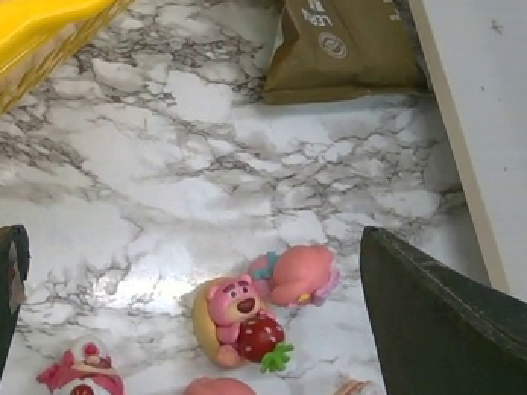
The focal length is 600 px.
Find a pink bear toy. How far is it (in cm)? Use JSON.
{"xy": [301, 277], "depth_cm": 40.1}
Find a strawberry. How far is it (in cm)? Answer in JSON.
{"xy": [261, 342], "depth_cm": 37.6}
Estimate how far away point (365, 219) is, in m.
0.508
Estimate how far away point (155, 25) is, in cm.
47.5
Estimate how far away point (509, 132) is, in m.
0.523
